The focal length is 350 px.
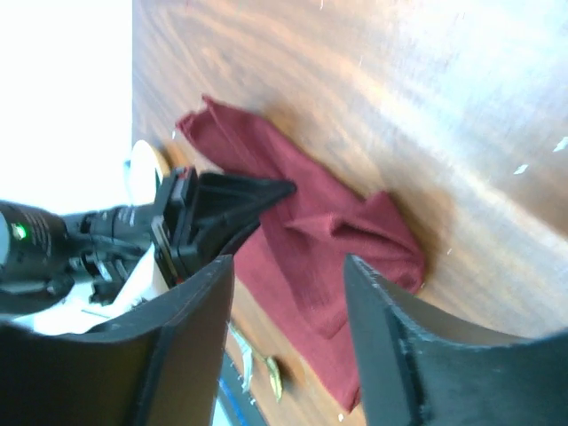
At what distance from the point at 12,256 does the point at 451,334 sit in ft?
0.705

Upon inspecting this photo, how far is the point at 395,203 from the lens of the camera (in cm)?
23.4

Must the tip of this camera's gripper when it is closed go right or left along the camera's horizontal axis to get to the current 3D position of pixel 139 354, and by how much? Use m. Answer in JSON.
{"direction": "left", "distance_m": 0.025}

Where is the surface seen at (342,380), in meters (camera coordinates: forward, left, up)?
(0.287, -0.042, -0.133)

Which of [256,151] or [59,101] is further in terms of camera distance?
[59,101]

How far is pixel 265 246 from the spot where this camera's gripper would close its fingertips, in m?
0.217

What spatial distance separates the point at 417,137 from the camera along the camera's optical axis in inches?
8.38

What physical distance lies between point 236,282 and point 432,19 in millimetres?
354

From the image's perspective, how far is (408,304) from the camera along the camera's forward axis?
8.9 centimetres

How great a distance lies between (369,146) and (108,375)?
0.220 meters

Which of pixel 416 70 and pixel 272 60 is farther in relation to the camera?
pixel 272 60

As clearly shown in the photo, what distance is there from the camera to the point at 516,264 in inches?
7.10

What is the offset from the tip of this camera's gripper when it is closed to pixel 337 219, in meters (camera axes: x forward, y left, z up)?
(0.044, -0.027, 0.017)

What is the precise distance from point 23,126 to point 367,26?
2.288ft

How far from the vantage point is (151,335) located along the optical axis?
0.218 ft

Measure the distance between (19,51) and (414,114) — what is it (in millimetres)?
672

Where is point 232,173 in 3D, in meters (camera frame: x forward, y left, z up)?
(0.305, 0.051, 0.039)

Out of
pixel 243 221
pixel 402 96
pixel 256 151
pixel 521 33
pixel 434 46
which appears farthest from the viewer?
pixel 256 151

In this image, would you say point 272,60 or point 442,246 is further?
point 272,60

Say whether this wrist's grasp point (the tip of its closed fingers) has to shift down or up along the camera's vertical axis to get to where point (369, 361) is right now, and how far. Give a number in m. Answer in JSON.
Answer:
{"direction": "down", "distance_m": 0.027}

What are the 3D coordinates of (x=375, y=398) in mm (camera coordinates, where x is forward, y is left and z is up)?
(100, -24, -52)

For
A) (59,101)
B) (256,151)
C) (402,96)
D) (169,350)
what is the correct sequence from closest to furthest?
(169,350) → (402,96) → (256,151) → (59,101)

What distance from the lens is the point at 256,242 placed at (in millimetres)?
374

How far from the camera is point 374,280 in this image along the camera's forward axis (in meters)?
0.110

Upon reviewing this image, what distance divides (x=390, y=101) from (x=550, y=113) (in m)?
0.089

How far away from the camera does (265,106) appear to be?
331 millimetres

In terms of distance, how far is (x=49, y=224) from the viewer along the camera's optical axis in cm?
21.5
